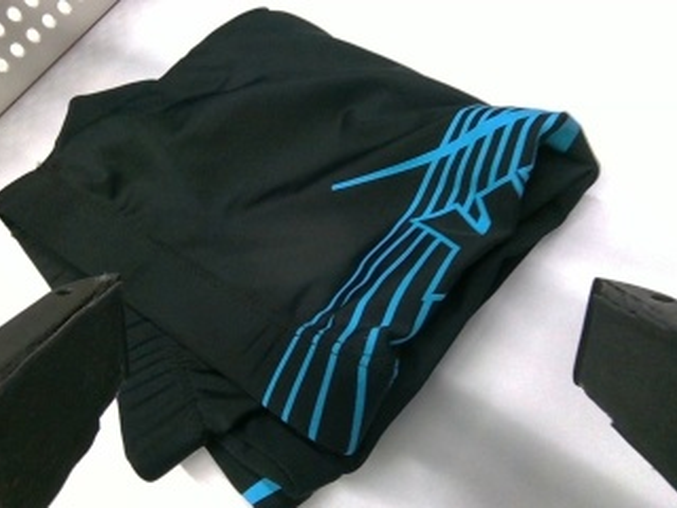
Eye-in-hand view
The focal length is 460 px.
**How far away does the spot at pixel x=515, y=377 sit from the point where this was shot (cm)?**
I'd say 14.1 centimeters.

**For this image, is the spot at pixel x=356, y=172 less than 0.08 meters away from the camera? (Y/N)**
N

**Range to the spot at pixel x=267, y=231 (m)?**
About 0.170 meters from the camera.

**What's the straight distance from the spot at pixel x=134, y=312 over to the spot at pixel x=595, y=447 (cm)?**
approx 15.2 centimeters

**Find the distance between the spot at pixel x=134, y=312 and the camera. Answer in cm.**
16.5 centimeters from the camera.

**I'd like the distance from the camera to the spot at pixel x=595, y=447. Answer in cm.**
That's 12.7 centimeters.

